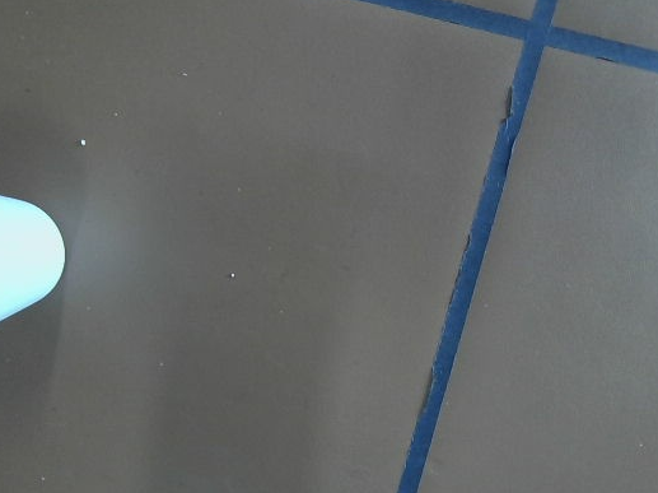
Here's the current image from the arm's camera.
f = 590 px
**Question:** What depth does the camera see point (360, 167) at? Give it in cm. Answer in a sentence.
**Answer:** I'd estimate 30.0 cm.

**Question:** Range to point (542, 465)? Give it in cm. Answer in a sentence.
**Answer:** The camera is 30.3 cm from point (542, 465).

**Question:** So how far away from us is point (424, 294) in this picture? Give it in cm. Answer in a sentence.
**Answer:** It's about 30.2 cm away.

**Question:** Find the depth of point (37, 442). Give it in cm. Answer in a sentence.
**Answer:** It's 32.8 cm away.

